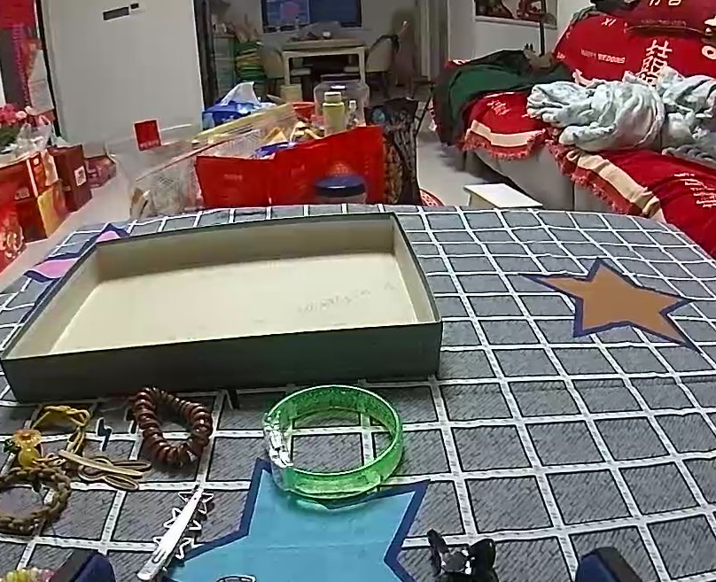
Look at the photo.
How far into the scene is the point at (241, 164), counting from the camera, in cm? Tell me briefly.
The camera sees the point at (241, 164) at a depth of 91.4 cm.
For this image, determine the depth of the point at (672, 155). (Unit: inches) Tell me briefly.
The z-distance from the camera to the point at (672, 155) is 54.6 in.
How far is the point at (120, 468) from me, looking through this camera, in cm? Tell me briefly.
From the viewpoint of this photo, the point at (120, 468) is 26.2 cm away.
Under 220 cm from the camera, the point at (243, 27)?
No
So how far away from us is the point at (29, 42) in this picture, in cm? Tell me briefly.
The point at (29, 42) lies at roughly 308.2 cm from the camera.
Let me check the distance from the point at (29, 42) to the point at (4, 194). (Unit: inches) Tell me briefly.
A string stretched from the point at (29, 42) to the point at (4, 194) would measure 67.8 in.
